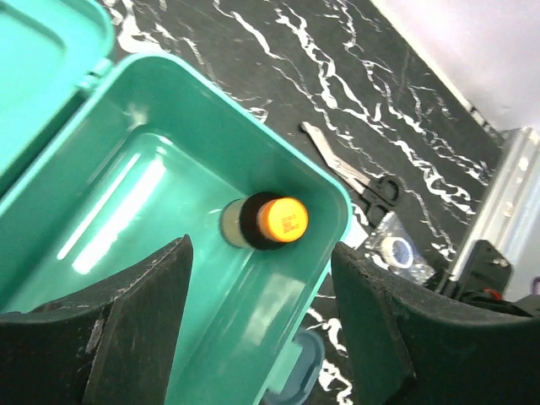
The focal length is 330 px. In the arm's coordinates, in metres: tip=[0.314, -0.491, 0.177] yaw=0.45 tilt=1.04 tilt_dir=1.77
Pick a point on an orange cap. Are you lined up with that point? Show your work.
Orange cap: pixel (282, 219)
Going straight down, the gripper lands at: (195, 245)
Error right in the picture ≈ 0.037 m
Error up in the picture ≈ 0.017 m
Picture right, in the arm's axes = (cos(yaw), sin(yaw)) = (cos(0.45), sin(0.45)) = (0.900, 0.435)
Picture up, in the arm's axes = (-sin(yaw), cos(yaw)) = (-0.435, 0.900)
Move = error right · picture right + error up · picture up = 0.037 · (0.900, 0.435) + 0.017 · (-0.435, 0.900) = (0.026, 0.031) m
New position = tip + move = (0.314, -0.491) + (0.026, 0.031) = (0.340, -0.460) m
Length of the move = √(0.026² + 0.031²) = 0.040 m
Lined up (within 0.02 m)? 0.040 ≥ 0.02, so no
